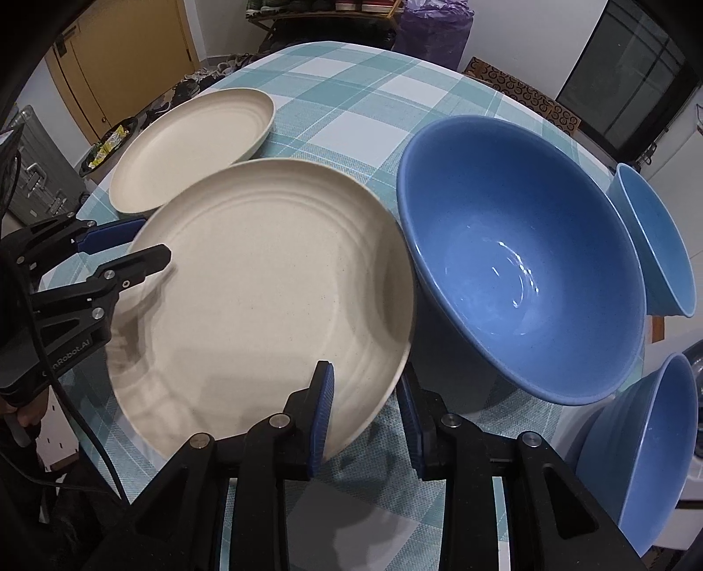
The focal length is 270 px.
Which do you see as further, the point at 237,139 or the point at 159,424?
the point at 237,139

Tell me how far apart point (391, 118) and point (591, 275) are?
9.63 inches

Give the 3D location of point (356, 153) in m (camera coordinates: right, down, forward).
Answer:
(-0.007, -0.136, 0.217)

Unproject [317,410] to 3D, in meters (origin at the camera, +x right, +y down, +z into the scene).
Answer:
(-0.016, 0.037, 0.088)

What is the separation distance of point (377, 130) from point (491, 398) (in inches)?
10.21

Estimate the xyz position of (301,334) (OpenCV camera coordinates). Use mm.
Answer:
(-35, 17, 147)

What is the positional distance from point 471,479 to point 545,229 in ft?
0.61

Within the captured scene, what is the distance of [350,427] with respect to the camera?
113mm

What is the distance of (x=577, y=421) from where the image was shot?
0.15m

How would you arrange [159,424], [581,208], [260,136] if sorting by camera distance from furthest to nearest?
[260,136] > [581,208] > [159,424]

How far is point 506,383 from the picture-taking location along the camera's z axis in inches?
6.38

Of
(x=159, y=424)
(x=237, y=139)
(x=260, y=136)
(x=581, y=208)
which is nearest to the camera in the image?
(x=159, y=424)

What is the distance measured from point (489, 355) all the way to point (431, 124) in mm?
115

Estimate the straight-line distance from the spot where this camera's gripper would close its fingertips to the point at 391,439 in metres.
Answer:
0.05

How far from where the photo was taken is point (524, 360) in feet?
0.45

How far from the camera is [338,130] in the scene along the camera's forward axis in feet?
0.75

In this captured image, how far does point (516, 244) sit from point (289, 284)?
16.4cm

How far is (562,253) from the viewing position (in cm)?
15.9

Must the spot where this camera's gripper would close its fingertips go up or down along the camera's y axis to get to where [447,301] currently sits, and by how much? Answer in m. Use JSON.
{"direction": "up", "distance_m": 0.037}

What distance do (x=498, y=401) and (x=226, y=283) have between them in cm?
19.5

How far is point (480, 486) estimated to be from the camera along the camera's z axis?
51mm

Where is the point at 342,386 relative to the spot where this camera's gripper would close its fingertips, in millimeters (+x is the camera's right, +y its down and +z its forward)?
(-12, 5, 2)

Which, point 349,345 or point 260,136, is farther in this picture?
point 260,136

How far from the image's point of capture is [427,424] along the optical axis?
3.12 inches

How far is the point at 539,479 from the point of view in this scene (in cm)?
4.9

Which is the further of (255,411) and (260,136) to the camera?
(260,136)

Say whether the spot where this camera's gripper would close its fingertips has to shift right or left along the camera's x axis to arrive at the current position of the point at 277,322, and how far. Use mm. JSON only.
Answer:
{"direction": "left", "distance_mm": 51}
